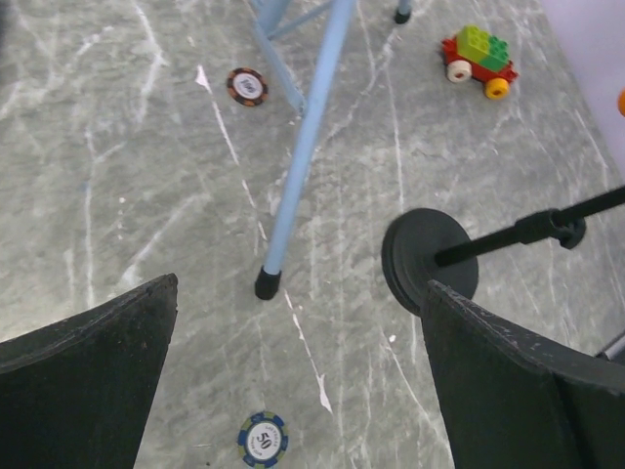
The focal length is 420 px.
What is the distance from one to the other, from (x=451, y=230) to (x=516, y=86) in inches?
11.39

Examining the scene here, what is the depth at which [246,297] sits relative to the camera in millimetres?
346

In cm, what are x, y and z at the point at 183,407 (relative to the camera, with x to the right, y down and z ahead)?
(-9.4, 12.6, 30.4)

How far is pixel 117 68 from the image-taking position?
350 mm

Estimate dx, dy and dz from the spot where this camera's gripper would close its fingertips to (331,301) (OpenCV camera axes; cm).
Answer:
(2.3, 4.1, 22.9)

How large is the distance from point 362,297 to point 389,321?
0.116 feet

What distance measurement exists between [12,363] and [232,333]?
0.875 feet

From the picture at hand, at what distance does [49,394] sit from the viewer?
0.258 ft

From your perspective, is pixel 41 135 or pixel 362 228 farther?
pixel 362 228

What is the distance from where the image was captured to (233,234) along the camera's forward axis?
35.5 cm

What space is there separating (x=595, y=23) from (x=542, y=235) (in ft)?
1.779

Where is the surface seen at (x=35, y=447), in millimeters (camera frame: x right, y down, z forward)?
(-50, 38, 75)

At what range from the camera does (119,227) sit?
318 millimetres

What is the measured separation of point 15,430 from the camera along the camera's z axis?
0.228 feet

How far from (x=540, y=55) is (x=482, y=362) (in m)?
0.697

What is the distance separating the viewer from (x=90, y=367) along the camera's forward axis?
93 millimetres

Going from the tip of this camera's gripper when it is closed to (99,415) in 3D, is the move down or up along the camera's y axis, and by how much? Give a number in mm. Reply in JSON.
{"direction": "down", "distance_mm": 24}

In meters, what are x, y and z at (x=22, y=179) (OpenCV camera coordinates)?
(-0.207, -0.039, 0.299)

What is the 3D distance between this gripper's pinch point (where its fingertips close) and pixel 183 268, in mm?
205

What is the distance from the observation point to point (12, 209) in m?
0.291

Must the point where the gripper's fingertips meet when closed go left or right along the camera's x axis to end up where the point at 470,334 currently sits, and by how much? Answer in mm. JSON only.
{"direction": "right", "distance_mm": 44}

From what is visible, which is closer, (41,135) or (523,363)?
(523,363)

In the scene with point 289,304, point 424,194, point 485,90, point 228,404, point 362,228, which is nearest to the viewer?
point 228,404

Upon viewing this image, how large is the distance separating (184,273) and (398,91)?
1.048 ft

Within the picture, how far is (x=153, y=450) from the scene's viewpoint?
0.948 ft

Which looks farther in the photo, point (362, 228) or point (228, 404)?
point (362, 228)

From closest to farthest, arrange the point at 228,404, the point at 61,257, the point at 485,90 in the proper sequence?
the point at 61,257
the point at 228,404
the point at 485,90
